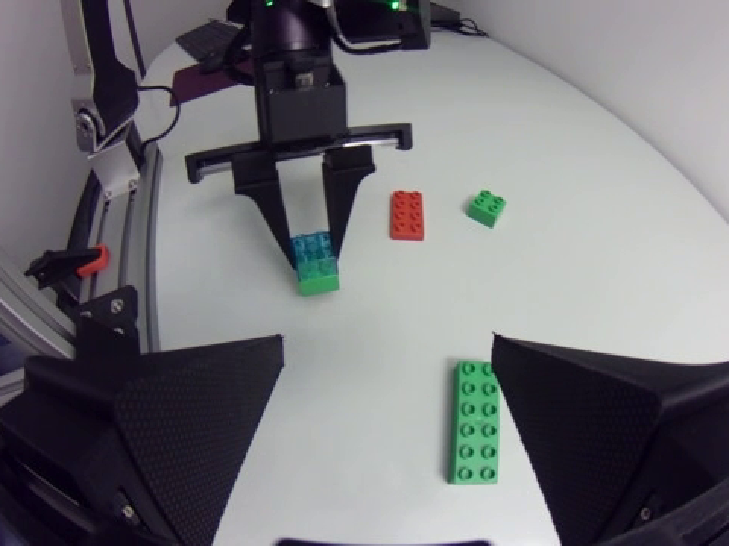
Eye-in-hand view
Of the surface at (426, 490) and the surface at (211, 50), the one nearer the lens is the surface at (426, 490).
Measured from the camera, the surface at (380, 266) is 32.2 centimetres away.
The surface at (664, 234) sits 34.7 centimetres from the camera.
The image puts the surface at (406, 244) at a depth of 33.7 centimetres.
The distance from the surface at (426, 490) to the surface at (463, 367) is 9.7 centimetres.
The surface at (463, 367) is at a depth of 24.3 centimetres.
